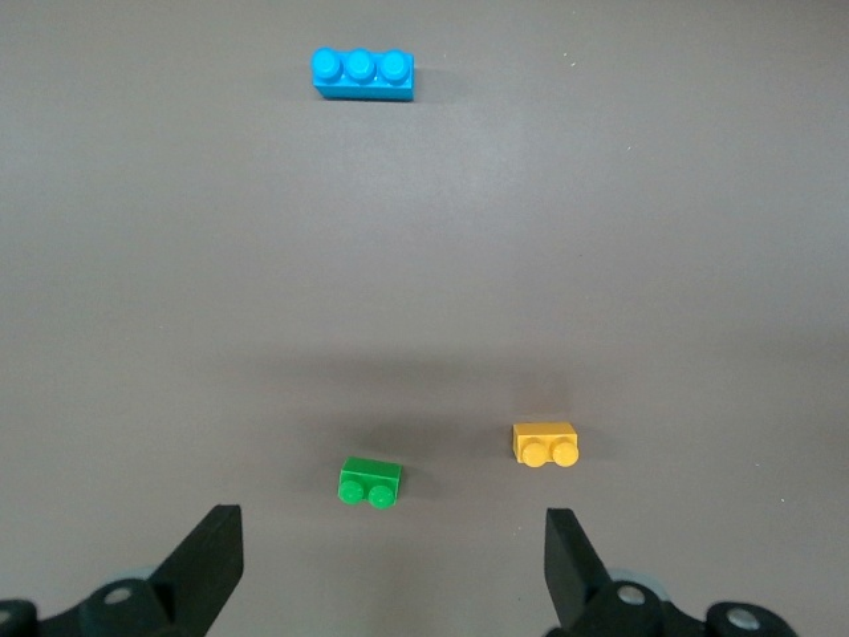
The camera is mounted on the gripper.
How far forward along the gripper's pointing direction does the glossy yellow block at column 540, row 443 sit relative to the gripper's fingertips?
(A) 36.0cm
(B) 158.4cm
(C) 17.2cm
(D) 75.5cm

(A) 36.0cm

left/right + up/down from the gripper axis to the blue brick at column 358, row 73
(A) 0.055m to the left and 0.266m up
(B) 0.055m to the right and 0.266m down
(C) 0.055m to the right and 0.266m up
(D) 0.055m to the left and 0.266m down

(A) 0.055m to the left and 0.266m up

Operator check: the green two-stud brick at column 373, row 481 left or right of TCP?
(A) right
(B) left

(B) left

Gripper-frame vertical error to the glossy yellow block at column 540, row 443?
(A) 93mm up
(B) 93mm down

(B) 93mm down

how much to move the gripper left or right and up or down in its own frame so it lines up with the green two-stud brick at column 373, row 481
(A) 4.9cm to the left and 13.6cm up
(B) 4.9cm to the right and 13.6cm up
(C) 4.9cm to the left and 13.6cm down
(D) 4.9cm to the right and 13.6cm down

(C) 4.9cm to the left and 13.6cm down

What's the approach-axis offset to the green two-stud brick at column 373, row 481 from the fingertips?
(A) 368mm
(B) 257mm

(A) 368mm

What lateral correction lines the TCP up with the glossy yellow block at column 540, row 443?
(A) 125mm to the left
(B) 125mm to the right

(B) 125mm to the right

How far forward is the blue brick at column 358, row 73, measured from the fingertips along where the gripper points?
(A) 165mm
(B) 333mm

(B) 333mm

